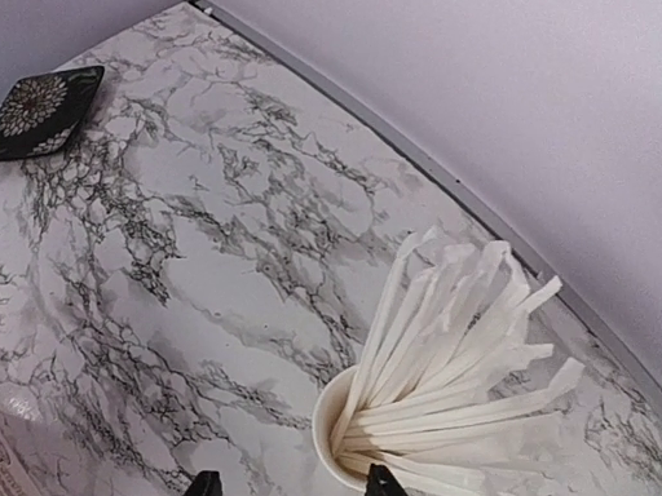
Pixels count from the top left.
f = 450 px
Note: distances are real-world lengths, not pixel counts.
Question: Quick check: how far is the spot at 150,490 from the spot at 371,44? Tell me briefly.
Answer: Somewhere around 21.1 inches.

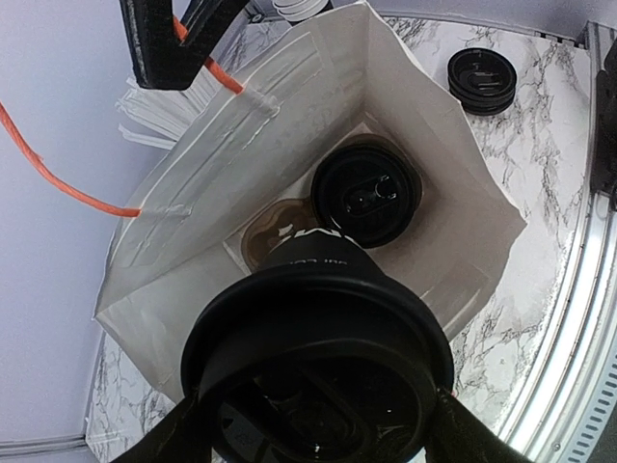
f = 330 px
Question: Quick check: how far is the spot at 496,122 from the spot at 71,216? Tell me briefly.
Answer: Somewhere around 28.6 inches.

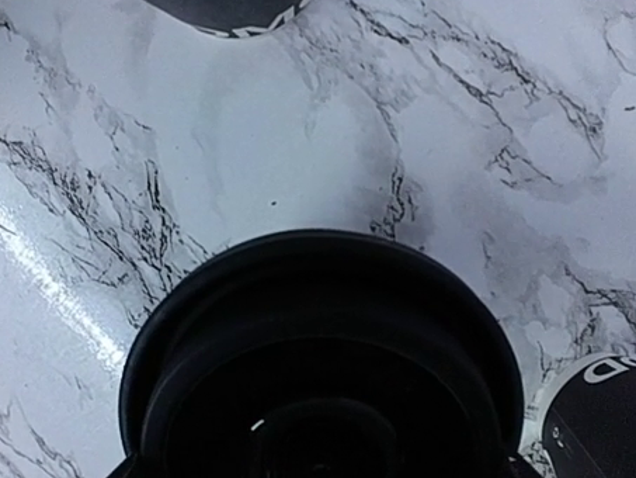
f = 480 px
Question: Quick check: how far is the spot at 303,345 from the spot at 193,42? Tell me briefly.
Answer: Somewhere around 6.1 inches.

